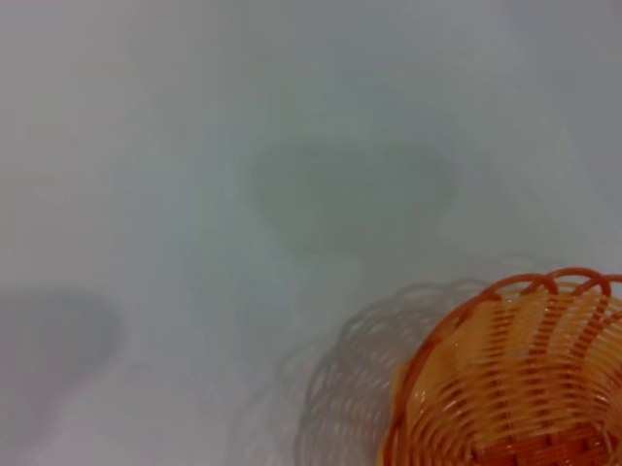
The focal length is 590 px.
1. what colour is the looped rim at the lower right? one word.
orange
2. Can you tell how far the yellow basket located at column 515, row 379 is from the camera (mm)? Number only.
252
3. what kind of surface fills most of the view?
a plain, pale grey surface
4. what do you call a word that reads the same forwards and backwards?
it's called a palindrome.
5. Between the point at column 239, row 311 and the point at column 435, row 190, which is nearer the lens?
point at column 239, row 311
6. How much is the distance from the yellow basket located at column 515, row 379 to the point at column 259, row 326 (mm)? Number only.
111
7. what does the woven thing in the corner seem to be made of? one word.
wicker
8. Which would the camera see as farther away: the point at column 349, row 237 or the point at column 85, row 261?
point at column 349, row 237
